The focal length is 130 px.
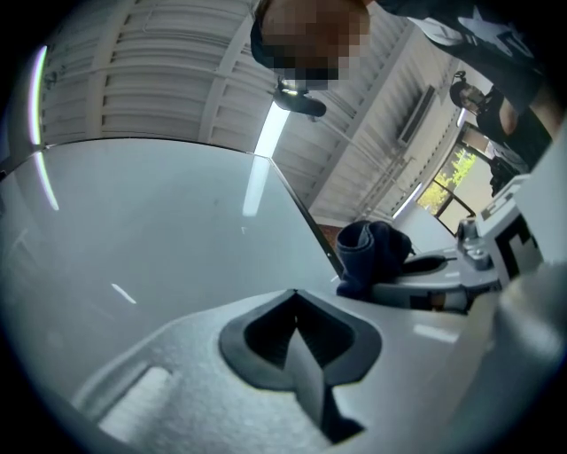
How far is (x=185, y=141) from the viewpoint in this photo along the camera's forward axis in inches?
12.41

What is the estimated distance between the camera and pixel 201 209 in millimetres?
182

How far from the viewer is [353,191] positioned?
2.276 metres

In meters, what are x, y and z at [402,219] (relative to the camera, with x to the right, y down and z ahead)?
(3.251, -0.196, 3.172)

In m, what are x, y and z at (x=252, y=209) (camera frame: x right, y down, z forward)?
(-0.063, -0.029, 0.229)

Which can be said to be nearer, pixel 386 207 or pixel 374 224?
pixel 374 224

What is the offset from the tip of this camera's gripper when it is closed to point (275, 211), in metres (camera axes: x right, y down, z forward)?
(-0.033, -0.081, 0.141)

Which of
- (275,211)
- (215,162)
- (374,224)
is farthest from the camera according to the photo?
(215,162)

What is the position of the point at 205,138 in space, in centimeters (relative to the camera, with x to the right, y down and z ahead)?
(-74.8, -78.1, 95.5)

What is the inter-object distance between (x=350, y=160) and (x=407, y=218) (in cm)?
286.8

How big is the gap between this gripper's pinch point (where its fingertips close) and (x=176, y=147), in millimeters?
446

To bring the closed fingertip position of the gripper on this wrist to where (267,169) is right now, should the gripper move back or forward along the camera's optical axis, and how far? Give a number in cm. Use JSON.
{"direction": "forward", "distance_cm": 26.1}

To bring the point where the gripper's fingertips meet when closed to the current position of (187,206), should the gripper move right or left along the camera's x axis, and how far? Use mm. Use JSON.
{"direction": "left", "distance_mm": 162}

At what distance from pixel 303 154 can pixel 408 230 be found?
11.825 ft

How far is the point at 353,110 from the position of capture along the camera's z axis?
4.185 feet

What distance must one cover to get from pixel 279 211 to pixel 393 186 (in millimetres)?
3214

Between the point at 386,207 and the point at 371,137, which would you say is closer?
the point at 371,137

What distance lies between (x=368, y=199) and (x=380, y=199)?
26.4cm

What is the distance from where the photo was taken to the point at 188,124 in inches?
36.40

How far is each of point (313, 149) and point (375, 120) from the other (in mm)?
1034

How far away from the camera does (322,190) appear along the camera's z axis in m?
1.852

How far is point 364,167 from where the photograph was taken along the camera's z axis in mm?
1939

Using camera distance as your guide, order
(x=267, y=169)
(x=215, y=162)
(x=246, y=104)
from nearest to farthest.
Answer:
(x=215, y=162) < (x=267, y=169) < (x=246, y=104)

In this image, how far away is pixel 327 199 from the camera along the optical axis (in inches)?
86.56

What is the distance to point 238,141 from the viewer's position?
1.211 meters

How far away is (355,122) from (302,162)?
864 millimetres
